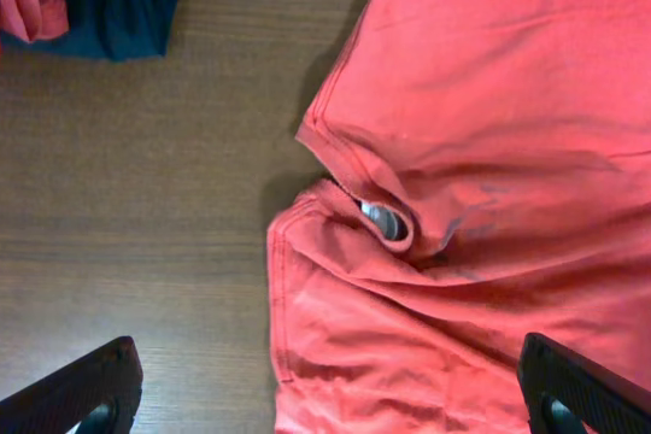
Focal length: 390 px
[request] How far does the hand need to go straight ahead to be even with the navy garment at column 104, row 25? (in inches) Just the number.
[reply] 8.2
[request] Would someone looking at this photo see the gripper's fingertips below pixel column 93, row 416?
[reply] no
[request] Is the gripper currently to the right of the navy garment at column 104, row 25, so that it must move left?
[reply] yes
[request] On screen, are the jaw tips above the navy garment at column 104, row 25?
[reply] no
